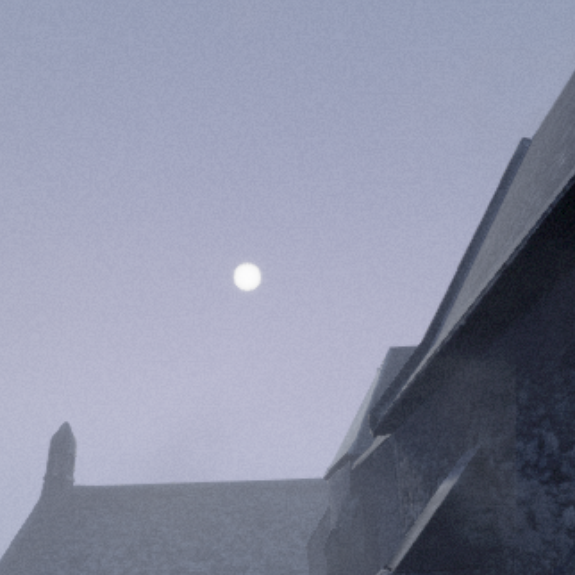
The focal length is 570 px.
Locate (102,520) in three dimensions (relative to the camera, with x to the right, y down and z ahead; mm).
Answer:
(-10819, 13874, 34632)

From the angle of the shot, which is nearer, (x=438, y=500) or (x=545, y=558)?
(x=545, y=558)

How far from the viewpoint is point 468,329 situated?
538 cm

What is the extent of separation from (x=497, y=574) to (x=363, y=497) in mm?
12734

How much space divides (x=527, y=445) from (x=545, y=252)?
6.32 feet

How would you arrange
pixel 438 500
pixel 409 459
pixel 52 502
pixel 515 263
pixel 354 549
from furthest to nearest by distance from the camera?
pixel 52 502, pixel 354 549, pixel 409 459, pixel 438 500, pixel 515 263

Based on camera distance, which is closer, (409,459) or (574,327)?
(574,327)

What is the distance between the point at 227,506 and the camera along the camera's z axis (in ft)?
117

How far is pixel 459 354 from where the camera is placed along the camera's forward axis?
6.15 meters

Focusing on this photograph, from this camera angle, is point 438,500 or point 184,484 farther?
point 184,484

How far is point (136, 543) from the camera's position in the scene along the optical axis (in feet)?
108

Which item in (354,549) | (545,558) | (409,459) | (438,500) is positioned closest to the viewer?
(545,558)

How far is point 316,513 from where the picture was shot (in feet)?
115

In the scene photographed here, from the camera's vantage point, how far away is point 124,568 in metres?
31.1

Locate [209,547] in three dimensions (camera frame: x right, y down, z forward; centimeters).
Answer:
(-424, 1466, 3241)

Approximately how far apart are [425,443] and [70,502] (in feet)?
110

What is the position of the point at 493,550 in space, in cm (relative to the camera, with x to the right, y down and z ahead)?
(209, 265, 557)

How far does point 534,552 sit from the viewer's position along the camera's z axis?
15.6 feet

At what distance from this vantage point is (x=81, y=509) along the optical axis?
35.6m

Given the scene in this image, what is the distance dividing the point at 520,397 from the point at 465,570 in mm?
1903

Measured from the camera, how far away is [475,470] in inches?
232

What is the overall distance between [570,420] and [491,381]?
5.11 feet

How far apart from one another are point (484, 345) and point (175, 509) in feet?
110
